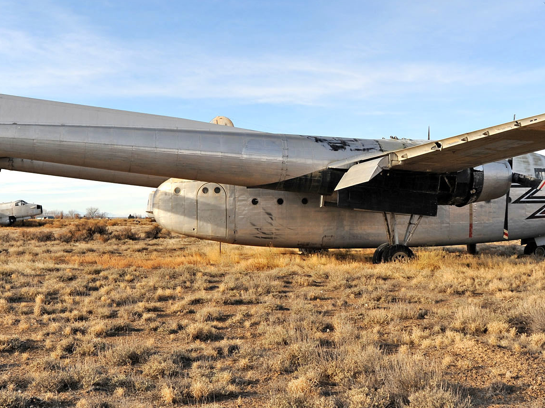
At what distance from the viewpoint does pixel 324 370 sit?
6258mm

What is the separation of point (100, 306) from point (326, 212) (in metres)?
9.47

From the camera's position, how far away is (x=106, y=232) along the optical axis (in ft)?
119

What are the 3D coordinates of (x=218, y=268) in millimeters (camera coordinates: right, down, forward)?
(-1859, 2248, 16406)

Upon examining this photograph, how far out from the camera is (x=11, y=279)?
47.5 feet

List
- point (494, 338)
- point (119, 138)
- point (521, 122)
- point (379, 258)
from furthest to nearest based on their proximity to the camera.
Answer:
1. point (379, 258)
2. point (119, 138)
3. point (521, 122)
4. point (494, 338)

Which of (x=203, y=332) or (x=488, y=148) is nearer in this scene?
(x=203, y=332)

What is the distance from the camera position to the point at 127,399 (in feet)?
18.4

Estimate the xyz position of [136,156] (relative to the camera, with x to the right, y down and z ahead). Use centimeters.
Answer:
(-410, -145, 1397)

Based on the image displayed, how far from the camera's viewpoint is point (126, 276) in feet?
48.2

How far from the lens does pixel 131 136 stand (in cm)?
1392

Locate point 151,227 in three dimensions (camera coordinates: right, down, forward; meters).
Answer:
(-12.27, 2.28, 47.52)

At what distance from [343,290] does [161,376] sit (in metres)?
6.98

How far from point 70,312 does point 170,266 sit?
7.09 meters

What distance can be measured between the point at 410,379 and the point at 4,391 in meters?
4.80

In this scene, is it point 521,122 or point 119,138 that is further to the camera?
point 119,138

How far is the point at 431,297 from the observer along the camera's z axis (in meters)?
11.2

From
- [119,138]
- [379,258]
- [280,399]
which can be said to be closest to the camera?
[280,399]

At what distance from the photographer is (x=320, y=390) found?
18.6 feet

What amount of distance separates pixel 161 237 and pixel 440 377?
106 ft

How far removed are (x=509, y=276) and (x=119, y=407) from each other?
484 inches

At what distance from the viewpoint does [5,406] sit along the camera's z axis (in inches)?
212

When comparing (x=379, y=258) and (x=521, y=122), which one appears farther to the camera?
(x=379, y=258)
